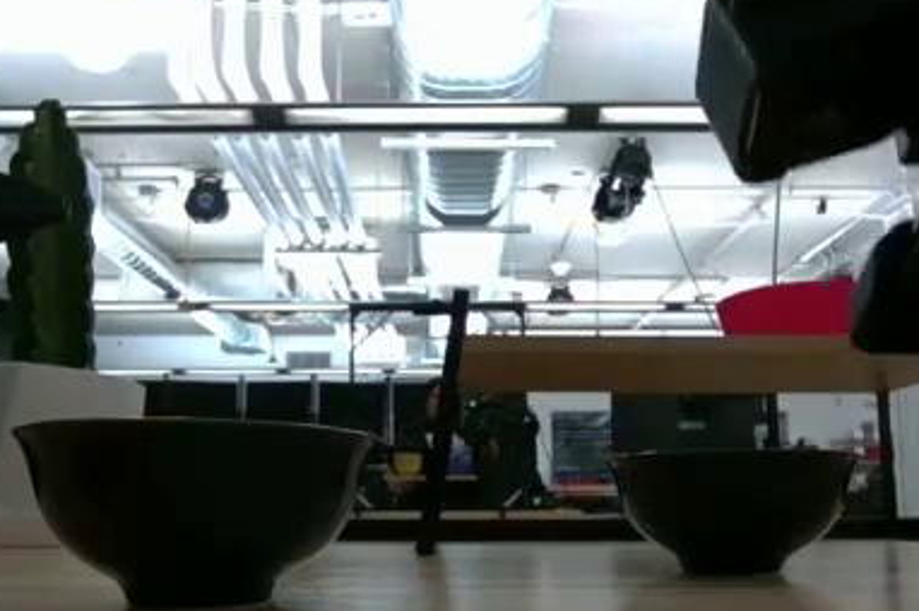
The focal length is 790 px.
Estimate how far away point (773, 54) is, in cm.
17.2
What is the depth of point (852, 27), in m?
0.17
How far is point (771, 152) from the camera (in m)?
0.20
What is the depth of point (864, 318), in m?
0.24
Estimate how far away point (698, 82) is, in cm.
21.1
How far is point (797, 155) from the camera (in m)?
0.21
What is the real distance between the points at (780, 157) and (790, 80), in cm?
2.6
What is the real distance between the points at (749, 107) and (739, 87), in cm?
0.5
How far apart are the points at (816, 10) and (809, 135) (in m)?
0.04
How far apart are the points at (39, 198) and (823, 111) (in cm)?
36.9
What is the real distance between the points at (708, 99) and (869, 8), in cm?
4.4
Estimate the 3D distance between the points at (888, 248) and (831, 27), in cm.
7.9
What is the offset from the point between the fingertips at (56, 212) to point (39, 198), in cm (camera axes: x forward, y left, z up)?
-0.6, 0.6, 0.6
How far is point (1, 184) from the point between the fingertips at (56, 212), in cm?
2.8
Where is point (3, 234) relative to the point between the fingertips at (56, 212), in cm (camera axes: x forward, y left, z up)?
-0.5, 2.5, -1.3
